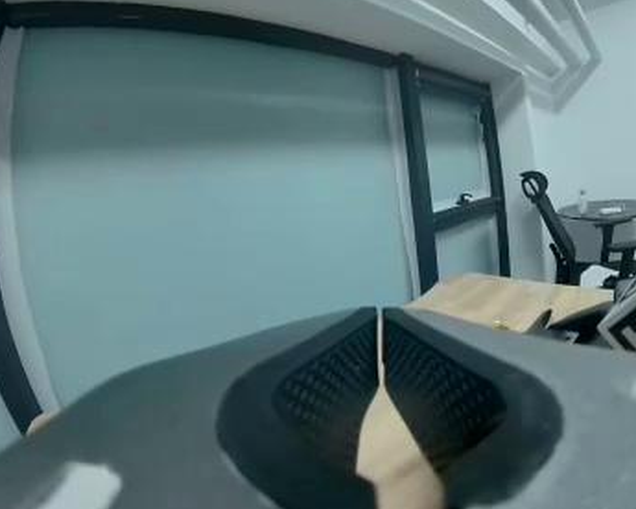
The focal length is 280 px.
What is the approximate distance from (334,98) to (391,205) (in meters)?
0.563

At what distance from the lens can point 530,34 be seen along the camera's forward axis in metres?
1.069

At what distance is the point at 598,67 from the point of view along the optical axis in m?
1.201

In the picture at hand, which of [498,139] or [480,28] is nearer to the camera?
[480,28]

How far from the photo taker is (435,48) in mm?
972

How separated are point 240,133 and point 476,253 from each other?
159.3cm

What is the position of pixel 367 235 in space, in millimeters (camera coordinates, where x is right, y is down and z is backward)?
(217, -81, -1225)

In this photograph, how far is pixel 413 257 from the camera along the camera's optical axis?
1.347 metres

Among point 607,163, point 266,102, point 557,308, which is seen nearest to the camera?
point 557,308

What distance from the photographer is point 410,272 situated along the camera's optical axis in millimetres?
1383

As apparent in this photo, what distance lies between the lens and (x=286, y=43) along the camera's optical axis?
2.824 ft

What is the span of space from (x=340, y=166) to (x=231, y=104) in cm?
49.0

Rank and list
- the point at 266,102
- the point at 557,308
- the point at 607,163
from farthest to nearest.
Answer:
the point at 607,163, the point at 266,102, the point at 557,308

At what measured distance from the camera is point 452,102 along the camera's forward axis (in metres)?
1.399

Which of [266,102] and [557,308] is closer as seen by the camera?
[557,308]

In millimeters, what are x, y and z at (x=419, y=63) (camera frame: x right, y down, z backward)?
(499, -963, -1123)

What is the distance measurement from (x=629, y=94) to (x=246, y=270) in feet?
9.565

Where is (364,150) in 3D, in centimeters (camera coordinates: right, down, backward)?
(19.6, -45.3, -115.0)

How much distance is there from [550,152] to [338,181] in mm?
1840

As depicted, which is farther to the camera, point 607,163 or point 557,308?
point 607,163

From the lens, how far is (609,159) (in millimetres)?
1446

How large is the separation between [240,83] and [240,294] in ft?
2.399

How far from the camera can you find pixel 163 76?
742 millimetres
